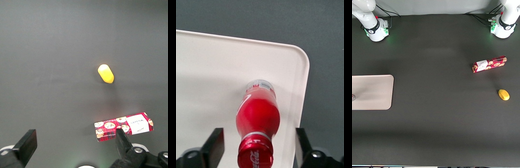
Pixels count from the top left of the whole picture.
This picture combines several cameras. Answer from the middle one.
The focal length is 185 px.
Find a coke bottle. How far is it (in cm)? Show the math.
Pixel: (257, 118)
Edges: (236, 128), (278, 128)
Size in the image = 278 - 236 = 42 px
Physical size ≈ 4.1 cm
Depth = focal length × physical size / size in the image = 185 × 4.1 / 42 = 18.1 cm
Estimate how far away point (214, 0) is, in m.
0.284
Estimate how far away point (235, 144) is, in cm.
32.2
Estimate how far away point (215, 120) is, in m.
0.314
